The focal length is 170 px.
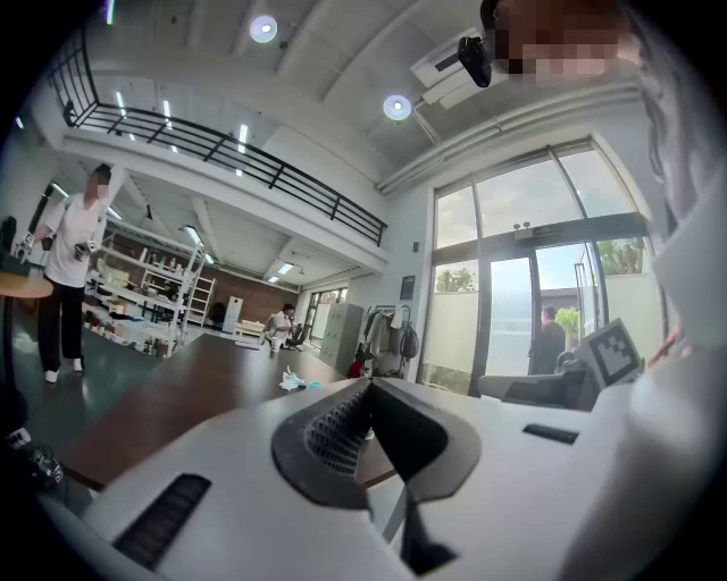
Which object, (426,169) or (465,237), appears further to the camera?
(426,169)

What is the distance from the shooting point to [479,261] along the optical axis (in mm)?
2368

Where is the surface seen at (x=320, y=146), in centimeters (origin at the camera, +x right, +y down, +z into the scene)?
(-99.9, -322.4, 307.3)

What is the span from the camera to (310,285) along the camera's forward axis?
18.989 ft

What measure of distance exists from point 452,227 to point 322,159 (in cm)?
306.0

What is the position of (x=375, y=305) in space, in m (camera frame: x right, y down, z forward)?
(0.191, 0.284, 3.448)

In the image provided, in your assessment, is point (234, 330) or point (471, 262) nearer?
point (471, 262)

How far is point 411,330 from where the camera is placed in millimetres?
2536

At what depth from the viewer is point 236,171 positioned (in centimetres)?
214.8

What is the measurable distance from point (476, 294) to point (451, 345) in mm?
886

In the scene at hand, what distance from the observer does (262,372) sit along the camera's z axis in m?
0.620

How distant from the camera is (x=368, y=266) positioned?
3446mm

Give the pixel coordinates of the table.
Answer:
[172, 392]

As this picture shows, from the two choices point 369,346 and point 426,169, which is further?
point 426,169

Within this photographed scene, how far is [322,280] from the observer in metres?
5.328

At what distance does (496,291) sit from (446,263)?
0.998 metres

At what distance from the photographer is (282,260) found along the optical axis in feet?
13.870

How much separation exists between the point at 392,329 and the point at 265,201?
9.588 feet
